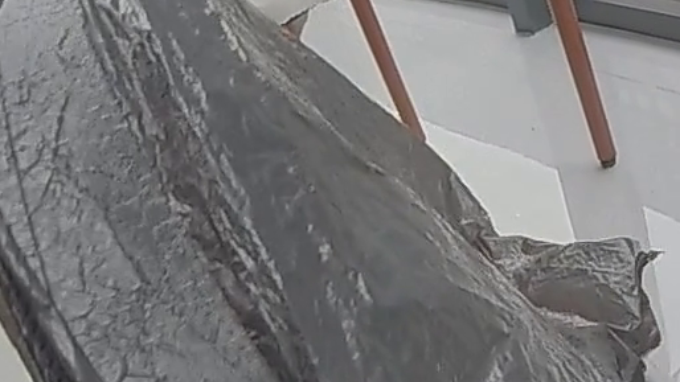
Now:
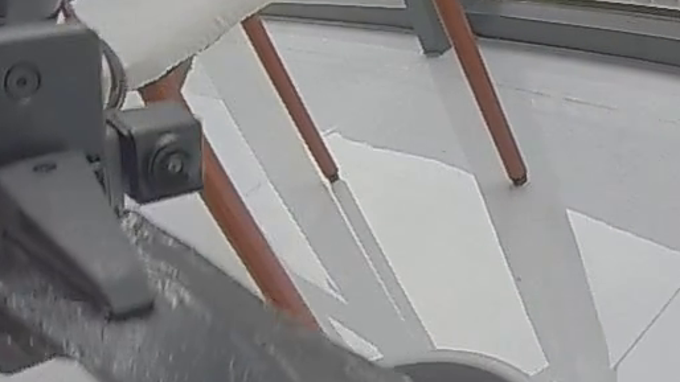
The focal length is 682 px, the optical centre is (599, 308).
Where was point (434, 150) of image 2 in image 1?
[515, 133]
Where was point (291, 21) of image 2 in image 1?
out of view
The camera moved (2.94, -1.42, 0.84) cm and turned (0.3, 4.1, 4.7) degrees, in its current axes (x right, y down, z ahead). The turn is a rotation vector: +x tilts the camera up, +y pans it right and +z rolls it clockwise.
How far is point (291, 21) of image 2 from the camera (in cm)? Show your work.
In image 1: out of view, so can't triangulate
Depth ≈ 169.3 cm
